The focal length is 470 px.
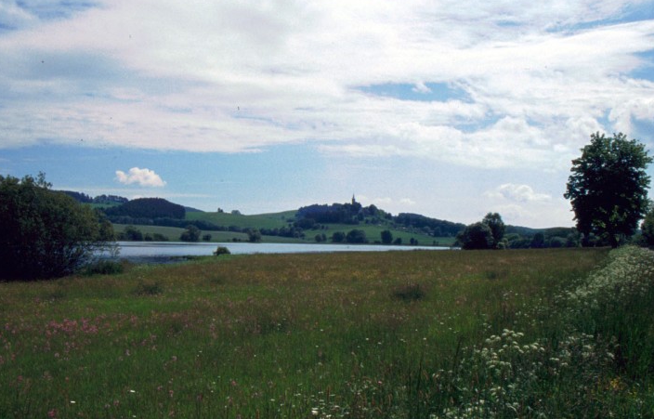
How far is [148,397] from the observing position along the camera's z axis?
6418mm

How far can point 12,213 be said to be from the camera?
29860mm

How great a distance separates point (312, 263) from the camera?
41.9 m

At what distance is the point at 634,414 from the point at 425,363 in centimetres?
293

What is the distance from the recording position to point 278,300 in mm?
16799

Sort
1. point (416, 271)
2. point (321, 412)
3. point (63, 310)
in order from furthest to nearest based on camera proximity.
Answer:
point (416, 271), point (63, 310), point (321, 412)

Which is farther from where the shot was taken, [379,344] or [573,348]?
[379,344]

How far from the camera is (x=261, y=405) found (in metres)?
5.75

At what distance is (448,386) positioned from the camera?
5.20m

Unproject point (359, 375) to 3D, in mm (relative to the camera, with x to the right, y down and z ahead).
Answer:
(478, 2508, 6905)

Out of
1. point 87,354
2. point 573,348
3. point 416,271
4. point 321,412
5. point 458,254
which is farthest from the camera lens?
point 458,254

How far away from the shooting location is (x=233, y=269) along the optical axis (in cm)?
3456

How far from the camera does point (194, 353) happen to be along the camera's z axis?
30.5 ft

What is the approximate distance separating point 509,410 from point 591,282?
1072 cm

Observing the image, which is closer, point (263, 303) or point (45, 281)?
point (263, 303)

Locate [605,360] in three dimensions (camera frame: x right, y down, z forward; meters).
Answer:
(3.56, 1.96, 6.02)

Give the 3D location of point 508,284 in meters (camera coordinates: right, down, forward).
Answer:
(7.14, 3.01, 18.59)

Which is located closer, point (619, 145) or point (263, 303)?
point (263, 303)

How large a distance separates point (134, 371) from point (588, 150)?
6674 cm

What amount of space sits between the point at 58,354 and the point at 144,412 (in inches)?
197

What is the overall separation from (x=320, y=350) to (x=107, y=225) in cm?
3267

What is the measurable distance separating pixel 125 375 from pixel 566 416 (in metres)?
6.77

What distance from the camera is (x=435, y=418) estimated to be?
3736mm
